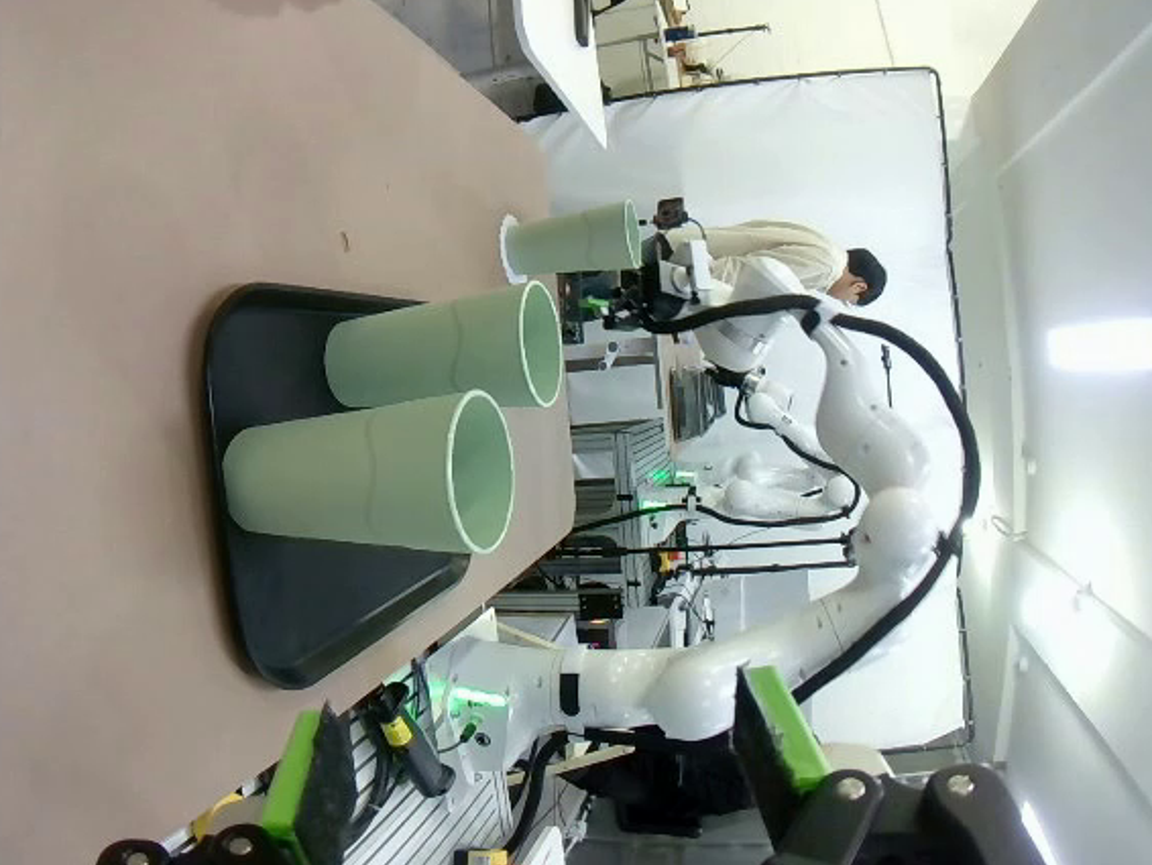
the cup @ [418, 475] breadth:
7 cm
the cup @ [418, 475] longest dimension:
17 cm
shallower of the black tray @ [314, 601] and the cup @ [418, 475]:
the cup
